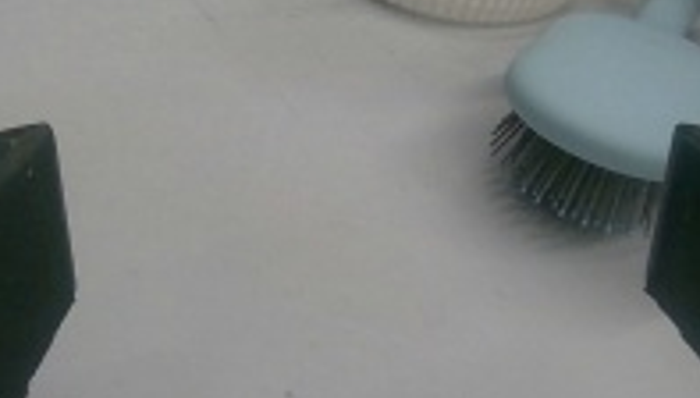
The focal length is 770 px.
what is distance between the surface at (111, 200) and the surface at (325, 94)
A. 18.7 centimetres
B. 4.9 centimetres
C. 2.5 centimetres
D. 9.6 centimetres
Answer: D. 9.6 centimetres
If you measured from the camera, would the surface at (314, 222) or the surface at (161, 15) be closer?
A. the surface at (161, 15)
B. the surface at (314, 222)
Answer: B. the surface at (314, 222)
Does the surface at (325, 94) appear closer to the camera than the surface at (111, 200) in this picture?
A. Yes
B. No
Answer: B. No
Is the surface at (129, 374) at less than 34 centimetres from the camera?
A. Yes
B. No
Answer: A. Yes
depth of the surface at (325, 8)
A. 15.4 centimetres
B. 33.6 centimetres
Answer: B. 33.6 centimetres
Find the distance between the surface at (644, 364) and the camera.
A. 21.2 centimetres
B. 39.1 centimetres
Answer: A. 21.2 centimetres
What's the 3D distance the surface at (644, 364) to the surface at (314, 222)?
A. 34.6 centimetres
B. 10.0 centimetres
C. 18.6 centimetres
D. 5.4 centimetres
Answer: B. 10.0 centimetres
